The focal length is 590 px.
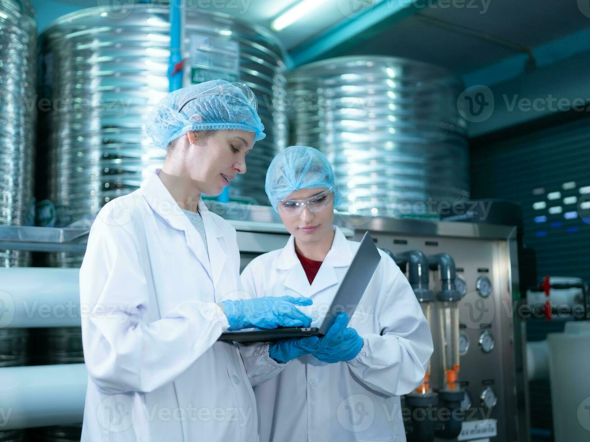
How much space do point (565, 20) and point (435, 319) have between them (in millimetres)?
2205

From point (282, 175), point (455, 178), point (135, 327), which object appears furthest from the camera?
point (455, 178)

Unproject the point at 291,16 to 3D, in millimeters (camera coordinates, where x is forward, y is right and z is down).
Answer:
(3607, -22, -1254)

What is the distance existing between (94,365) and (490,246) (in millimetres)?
2221

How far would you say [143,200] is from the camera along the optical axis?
1.51m

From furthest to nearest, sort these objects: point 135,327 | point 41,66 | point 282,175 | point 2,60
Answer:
point 41,66
point 2,60
point 282,175
point 135,327

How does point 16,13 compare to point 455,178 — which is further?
point 455,178

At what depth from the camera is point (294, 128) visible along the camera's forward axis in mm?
3238

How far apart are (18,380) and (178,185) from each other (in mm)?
848

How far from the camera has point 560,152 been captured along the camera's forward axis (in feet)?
13.5

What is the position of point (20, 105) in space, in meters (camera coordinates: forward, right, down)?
(2.41, -1.12, -0.47)

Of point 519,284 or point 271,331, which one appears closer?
point 271,331

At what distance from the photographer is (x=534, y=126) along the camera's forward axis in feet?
13.8

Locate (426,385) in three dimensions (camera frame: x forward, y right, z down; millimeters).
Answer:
(2451, 546, 683)

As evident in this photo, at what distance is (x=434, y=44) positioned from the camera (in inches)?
157

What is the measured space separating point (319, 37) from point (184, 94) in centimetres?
249

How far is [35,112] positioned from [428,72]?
1960mm

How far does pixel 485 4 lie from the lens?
3419mm

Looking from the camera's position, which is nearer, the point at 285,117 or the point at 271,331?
the point at 271,331

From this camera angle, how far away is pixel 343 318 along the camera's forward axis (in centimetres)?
160

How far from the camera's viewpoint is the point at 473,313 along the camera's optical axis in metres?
2.82

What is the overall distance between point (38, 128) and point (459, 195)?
7.21ft

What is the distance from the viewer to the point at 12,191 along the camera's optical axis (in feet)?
7.71
